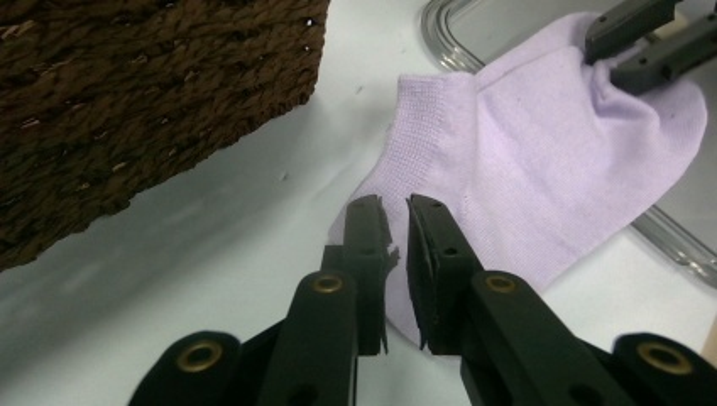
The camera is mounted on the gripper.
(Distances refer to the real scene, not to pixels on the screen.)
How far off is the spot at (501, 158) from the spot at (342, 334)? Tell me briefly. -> Looks like 118 mm.
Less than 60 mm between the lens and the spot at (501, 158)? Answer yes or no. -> no
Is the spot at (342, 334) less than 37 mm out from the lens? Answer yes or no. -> no
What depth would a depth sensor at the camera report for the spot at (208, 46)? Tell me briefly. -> About 97 mm.
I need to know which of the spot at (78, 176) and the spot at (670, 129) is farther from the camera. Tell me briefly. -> Looks like the spot at (670, 129).
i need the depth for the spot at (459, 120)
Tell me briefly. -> 113 mm or so.
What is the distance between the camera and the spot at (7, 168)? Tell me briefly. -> Estimated at 84 mm.
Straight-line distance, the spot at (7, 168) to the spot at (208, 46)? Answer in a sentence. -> That's roughly 55 mm.
